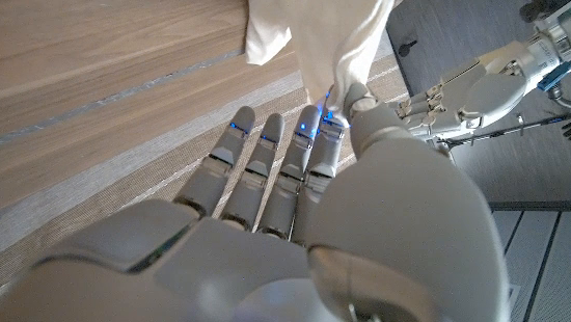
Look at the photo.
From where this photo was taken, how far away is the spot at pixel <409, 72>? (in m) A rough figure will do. approx. 1.92 metres
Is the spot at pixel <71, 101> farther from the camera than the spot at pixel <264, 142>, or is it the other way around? the spot at pixel <71, 101>
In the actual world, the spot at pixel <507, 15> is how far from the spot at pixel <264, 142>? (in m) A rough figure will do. approx. 2.00 metres
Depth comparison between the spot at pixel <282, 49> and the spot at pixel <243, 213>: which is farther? the spot at pixel <282, 49>
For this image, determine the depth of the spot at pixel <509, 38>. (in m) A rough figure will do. approx. 1.40 metres
